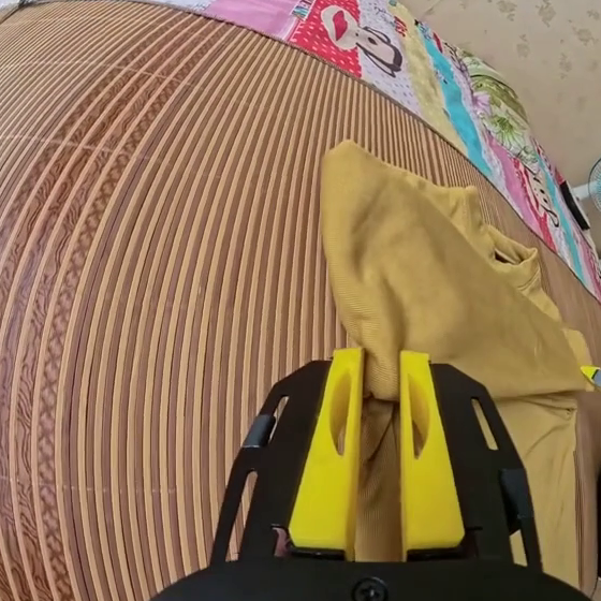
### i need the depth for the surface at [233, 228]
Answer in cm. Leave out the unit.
19.0

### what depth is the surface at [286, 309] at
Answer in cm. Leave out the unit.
18.5

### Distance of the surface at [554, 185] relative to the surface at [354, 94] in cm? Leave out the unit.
112.1

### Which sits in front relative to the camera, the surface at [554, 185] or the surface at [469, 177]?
surface at [469, 177]

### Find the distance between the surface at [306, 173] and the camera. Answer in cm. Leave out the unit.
23.6

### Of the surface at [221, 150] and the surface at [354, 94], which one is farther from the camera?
surface at [354, 94]

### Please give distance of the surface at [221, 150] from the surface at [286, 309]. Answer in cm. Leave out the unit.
12.5

